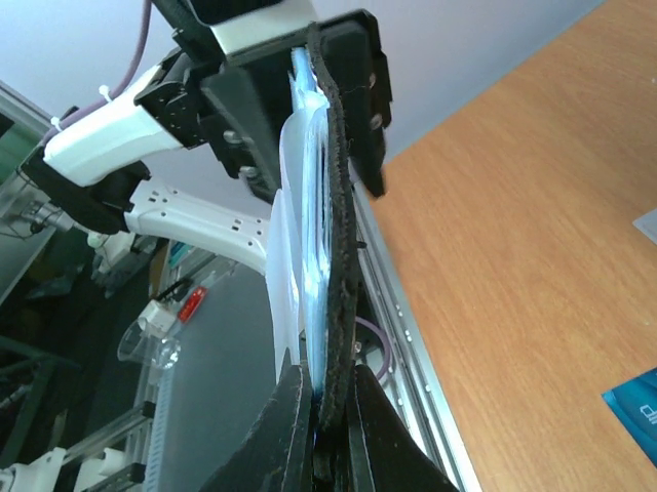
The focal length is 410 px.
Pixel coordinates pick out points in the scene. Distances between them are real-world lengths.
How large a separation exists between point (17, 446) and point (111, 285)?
1351mm

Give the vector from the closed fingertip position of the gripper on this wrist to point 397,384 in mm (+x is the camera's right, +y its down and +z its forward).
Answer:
(86, 136, 388)

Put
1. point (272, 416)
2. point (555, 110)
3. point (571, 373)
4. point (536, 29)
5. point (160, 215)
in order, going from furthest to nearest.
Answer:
point (536, 29), point (555, 110), point (160, 215), point (571, 373), point (272, 416)

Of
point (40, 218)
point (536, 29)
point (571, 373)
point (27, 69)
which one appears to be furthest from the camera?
point (40, 218)

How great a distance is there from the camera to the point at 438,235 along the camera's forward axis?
570mm

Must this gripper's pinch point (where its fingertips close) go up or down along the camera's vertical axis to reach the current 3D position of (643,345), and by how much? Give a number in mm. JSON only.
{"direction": "down", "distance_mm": 57}

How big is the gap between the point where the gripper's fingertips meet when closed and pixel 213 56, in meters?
0.239

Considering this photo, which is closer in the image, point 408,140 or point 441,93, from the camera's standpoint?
point 441,93

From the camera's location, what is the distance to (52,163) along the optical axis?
403 mm

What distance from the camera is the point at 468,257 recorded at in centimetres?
51.8

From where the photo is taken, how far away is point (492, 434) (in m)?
0.389

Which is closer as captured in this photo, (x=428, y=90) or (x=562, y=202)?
(x=562, y=202)

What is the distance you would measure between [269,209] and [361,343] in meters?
0.416

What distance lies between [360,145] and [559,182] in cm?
39.3

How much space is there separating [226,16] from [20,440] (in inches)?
156.37

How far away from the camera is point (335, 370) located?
7.4cm

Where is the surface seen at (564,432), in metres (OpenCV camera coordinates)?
(0.211, 0.168, 0.353)

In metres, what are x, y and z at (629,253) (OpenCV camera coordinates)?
(0.304, 0.011, 0.398)

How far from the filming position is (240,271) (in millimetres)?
861

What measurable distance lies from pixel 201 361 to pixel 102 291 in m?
3.812

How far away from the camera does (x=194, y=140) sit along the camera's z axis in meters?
0.325

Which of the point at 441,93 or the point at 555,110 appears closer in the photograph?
the point at 555,110

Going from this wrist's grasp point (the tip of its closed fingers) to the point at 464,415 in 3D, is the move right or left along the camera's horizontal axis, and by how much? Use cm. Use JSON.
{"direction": "right", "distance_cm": 14.3}

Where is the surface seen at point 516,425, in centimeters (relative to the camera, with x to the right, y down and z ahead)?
(18.1, 17.4, 37.9)

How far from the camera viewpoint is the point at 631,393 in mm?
338

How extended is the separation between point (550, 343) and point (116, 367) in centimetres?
319.7

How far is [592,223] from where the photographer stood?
1.438ft
